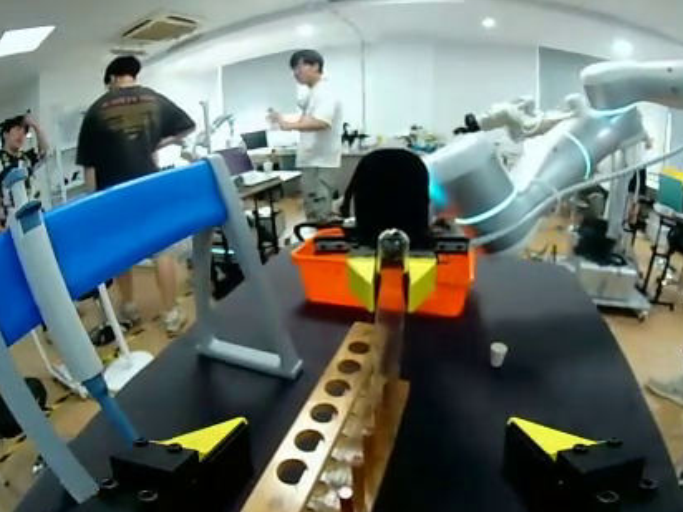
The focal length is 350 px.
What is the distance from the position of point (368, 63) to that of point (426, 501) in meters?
5.557

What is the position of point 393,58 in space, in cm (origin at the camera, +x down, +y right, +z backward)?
(-298.7, 70.2, -465.8)

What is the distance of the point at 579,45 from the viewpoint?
3.364 meters

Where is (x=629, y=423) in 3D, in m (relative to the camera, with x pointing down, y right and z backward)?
(0.186, 0.331, -0.271)

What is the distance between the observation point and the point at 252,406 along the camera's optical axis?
0.374 m

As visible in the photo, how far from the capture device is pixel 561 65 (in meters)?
3.900

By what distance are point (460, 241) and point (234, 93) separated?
6413 mm

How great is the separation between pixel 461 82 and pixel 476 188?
499.6 centimetres

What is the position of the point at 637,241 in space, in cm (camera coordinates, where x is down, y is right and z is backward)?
(-29.5, 345.8, -308.3)

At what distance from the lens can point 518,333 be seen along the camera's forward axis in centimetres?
47.2

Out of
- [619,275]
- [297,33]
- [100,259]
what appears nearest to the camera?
[100,259]

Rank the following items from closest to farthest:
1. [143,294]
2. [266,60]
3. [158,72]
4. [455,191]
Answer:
[455,191], [143,294], [158,72], [266,60]

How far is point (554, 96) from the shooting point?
410.3cm

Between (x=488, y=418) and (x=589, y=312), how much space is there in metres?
0.347

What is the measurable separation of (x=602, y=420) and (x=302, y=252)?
519mm

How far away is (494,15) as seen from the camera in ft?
10.121

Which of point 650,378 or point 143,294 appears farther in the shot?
point 143,294

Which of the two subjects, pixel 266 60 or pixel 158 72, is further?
pixel 266 60

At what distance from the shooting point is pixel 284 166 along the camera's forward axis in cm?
552.2

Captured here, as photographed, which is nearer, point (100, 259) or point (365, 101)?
point (100, 259)

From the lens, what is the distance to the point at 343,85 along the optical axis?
5.031 meters

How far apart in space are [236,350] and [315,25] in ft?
14.986

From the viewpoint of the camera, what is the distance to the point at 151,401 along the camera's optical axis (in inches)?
14.89
